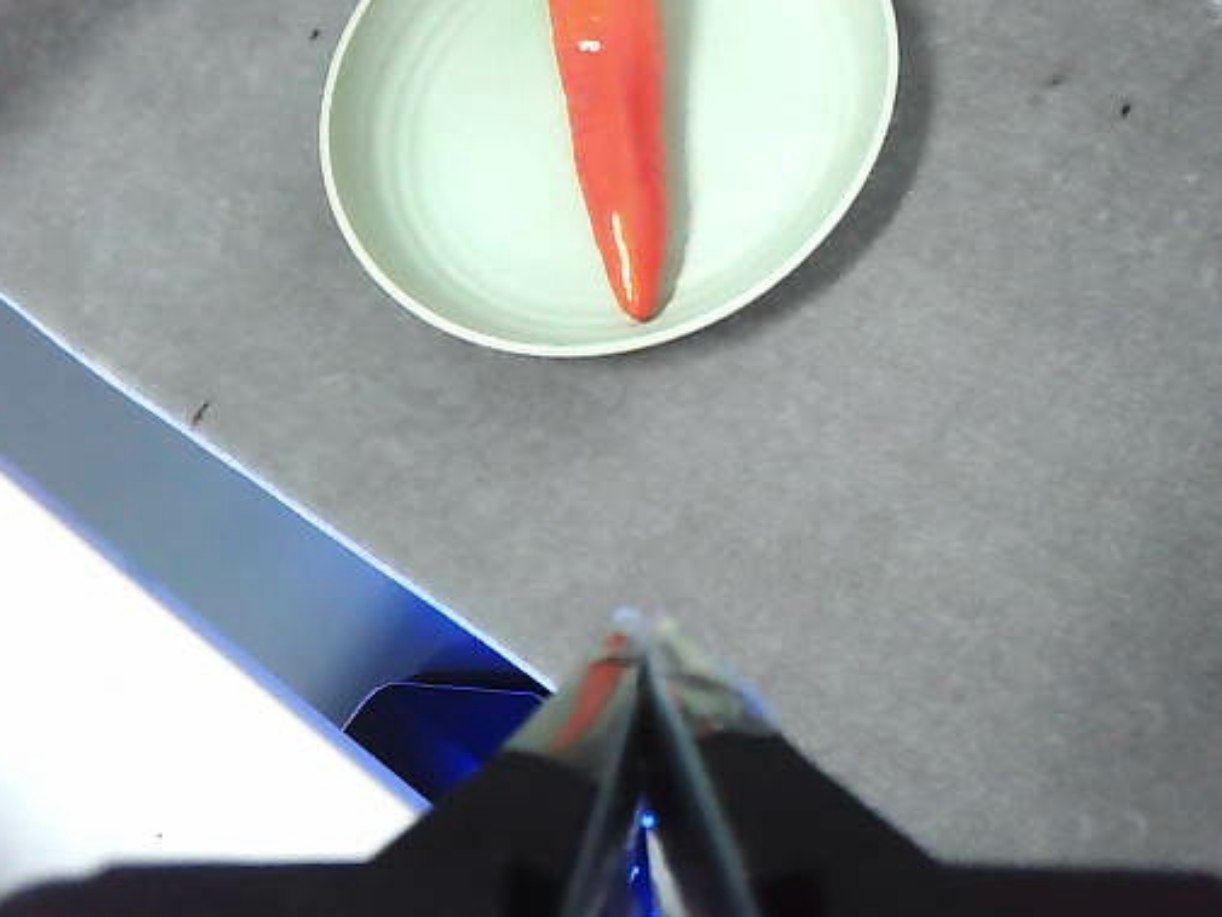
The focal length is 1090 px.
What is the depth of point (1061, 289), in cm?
34.0
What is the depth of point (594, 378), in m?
0.36
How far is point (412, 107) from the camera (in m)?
0.41
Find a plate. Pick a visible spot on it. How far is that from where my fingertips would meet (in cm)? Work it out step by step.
Where the fingertips would meet: at (645, 650), depth: about 13.4 cm
Plate: at (446, 153), depth: about 40.1 cm
Forward = object depth - fingertip depth = 40.1 - 13.4 = 26.7 cm
Right of the fingertips: about -7.3 cm
Down from the fingertips: about -13.1 cm
Straight-line distance = sqrt(forward^2 + right^2 + down^2) = sqrt(26.7^2 + (-7.3)^2 + (-13.1)^2) = 30.6 cm
